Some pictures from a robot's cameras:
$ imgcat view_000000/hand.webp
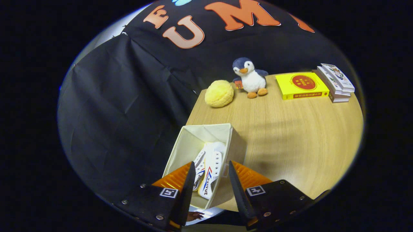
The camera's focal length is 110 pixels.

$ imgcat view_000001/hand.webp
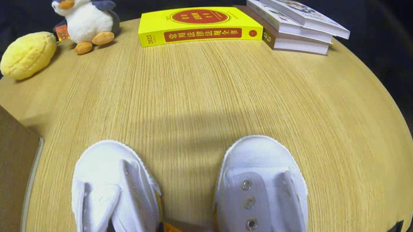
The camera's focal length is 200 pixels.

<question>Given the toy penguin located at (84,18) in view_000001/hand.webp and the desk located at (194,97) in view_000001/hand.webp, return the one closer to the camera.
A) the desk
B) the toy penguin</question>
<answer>A</answer>
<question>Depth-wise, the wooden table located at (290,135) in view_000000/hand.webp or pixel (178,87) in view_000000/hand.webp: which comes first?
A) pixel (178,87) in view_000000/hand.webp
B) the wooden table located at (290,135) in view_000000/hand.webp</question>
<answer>B</answer>
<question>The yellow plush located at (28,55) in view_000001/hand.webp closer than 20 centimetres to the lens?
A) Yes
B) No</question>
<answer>B</answer>
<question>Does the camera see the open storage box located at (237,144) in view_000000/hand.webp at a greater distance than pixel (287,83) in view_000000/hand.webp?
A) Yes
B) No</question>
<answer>B</answer>
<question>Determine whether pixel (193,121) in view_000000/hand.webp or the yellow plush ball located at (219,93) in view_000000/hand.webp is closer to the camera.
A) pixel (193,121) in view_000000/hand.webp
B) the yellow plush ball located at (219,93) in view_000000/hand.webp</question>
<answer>B</answer>
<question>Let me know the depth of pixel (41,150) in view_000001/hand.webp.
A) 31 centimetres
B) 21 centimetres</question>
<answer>B</answer>
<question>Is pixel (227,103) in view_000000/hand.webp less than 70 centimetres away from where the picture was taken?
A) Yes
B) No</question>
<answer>A</answer>
